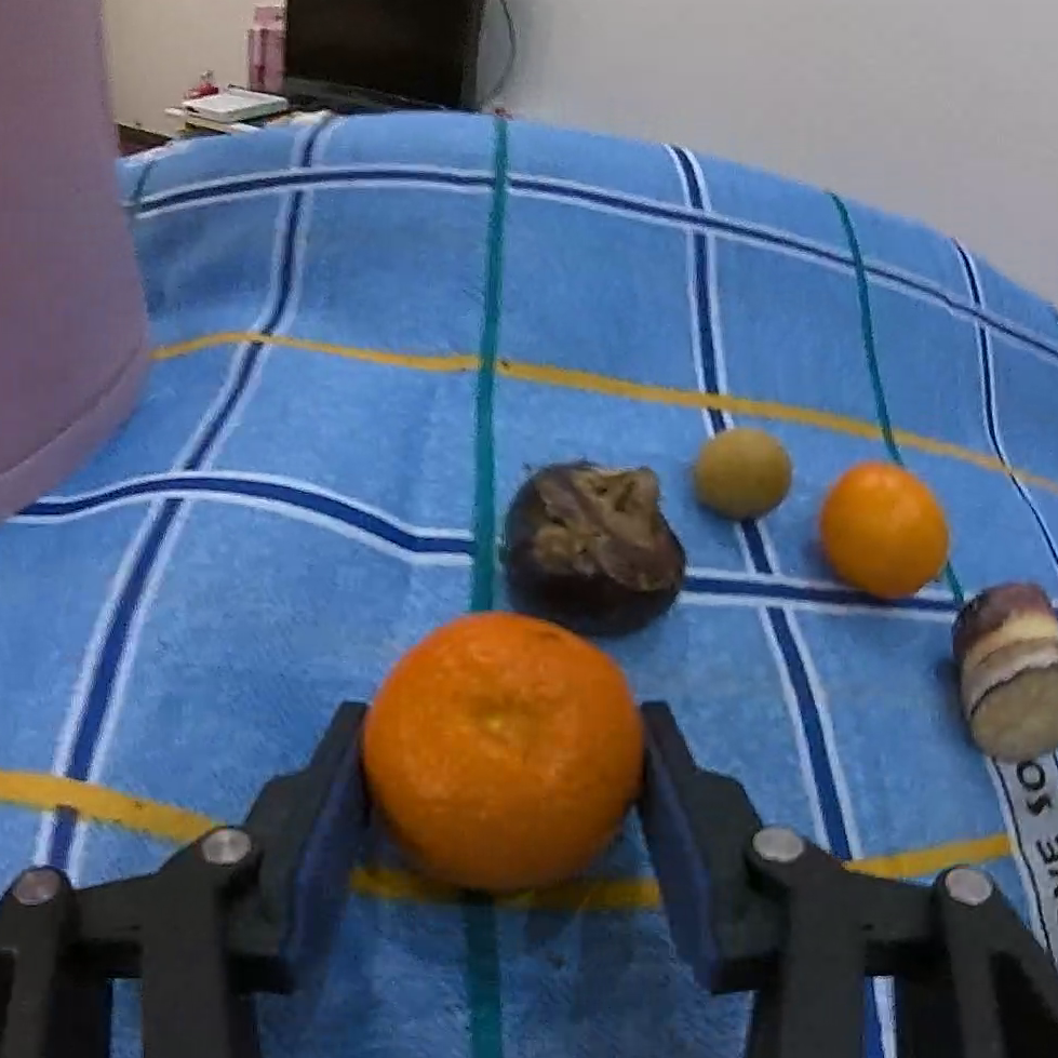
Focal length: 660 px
### I'm wondering whether the large orange is less wide than 7.1 cm. (Y/N)
Y

### The dark fruit at (593, 545) and the greenish fruit at (741, 471): which is further from the camera?
the greenish fruit

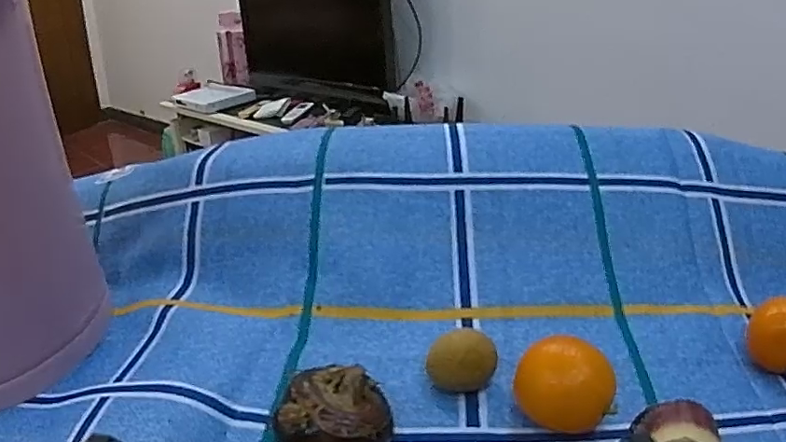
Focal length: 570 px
### I'm wondering whether the small brownish-green round fruit at (461, 358) is less wide than 1 cm. (Y/N)
N

### The small brownish-green round fruit at (461, 358) and the blue plaid cloth: which is further from the camera?
the blue plaid cloth

